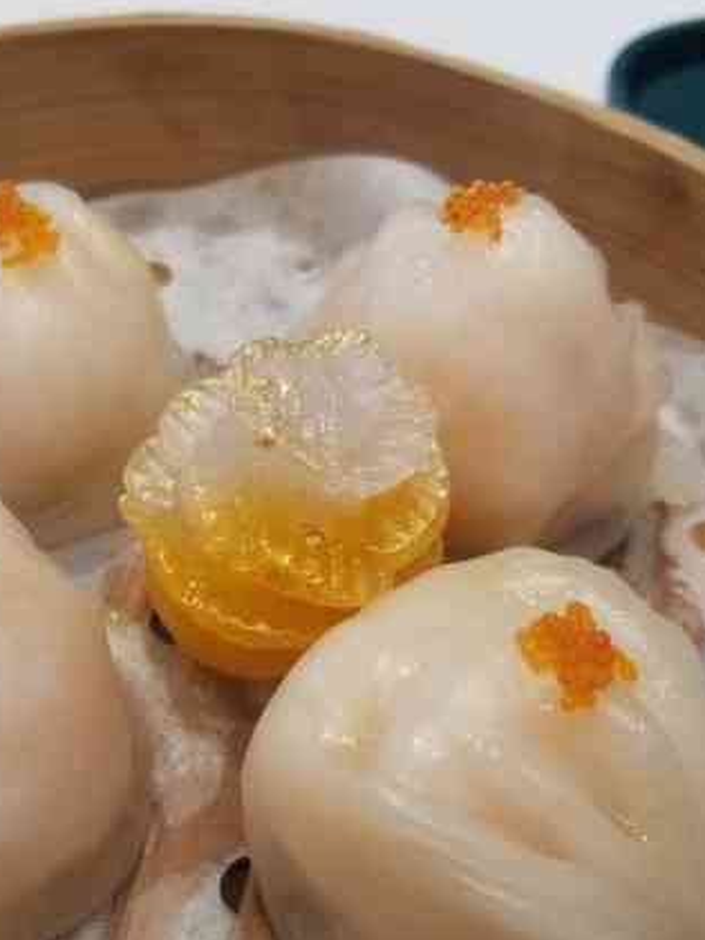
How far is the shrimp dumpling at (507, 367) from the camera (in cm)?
15.0
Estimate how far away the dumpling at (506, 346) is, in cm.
15.0
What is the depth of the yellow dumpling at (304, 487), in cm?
13.8
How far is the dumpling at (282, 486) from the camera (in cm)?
13.8
